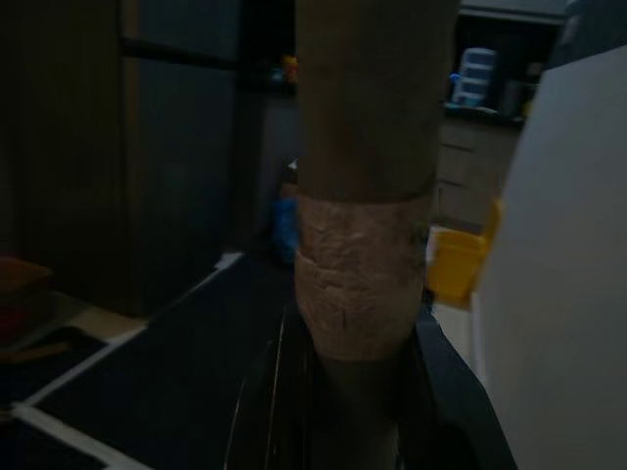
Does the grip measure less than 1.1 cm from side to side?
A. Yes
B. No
B
